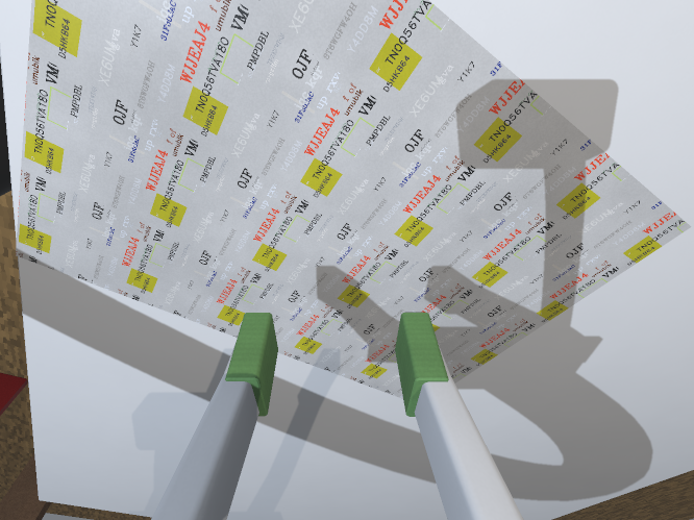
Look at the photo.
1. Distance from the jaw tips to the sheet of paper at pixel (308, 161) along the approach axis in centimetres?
5 cm.
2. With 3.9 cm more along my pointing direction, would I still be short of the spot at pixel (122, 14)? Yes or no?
Yes.
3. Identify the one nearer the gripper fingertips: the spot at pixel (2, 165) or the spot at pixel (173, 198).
The spot at pixel (173, 198).
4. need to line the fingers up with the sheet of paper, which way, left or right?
Left.
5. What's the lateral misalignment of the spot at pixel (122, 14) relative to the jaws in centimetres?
Left: 8 cm.
